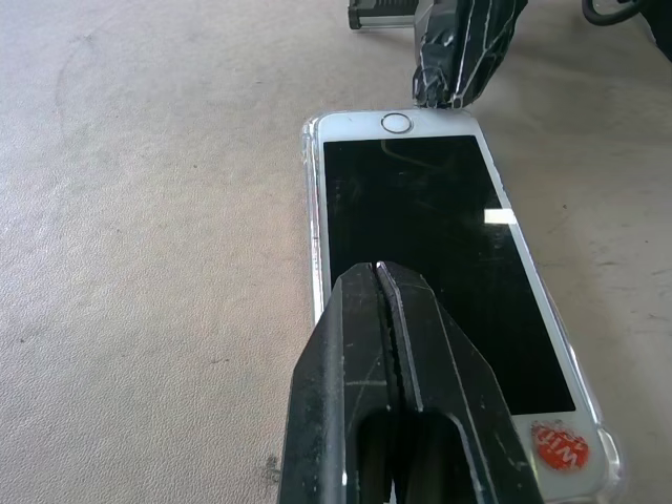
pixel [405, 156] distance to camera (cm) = 14.4
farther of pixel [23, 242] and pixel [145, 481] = pixel [23, 242]
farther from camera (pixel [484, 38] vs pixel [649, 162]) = pixel [649, 162]
